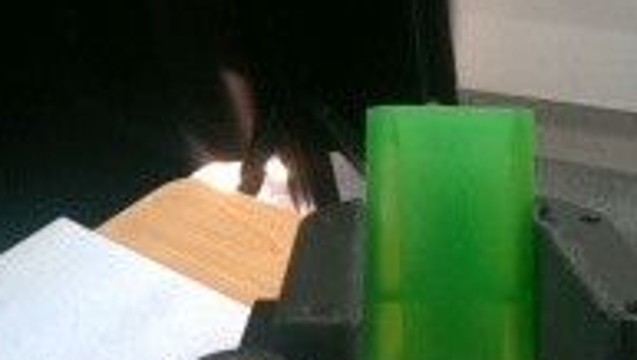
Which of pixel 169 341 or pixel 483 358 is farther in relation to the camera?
pixel 169 341

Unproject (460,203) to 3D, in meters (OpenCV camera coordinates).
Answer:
(0.019, 0.003, 0.093)

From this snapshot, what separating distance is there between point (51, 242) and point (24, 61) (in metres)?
0.73

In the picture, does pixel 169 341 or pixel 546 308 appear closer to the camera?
pixel 546 308

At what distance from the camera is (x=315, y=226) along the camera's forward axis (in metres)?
0.10

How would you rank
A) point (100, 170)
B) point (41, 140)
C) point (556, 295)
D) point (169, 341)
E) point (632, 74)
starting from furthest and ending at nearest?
1. point (632, 74)
2. point (100, 170)
3. point (41, 140)
4. point (169, 341)
5. point (556, 295)

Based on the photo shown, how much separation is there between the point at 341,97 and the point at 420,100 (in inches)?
6.99

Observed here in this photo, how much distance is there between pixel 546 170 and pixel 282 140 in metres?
0.60

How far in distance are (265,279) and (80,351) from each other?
0.361ft

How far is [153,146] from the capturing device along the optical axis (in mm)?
1379

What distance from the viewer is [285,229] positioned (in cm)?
47.8

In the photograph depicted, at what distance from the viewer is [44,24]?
1149 millimetres

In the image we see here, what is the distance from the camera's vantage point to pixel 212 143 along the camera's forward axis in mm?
1507

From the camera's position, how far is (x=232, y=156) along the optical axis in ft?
5.11

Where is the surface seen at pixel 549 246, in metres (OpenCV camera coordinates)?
(0.029, 0.008, 0.088)

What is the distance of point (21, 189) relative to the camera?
114.5 centimetres

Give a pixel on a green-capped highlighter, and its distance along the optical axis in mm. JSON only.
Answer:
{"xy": [447, 322], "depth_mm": 91}

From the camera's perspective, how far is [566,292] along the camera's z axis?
82 millimetres
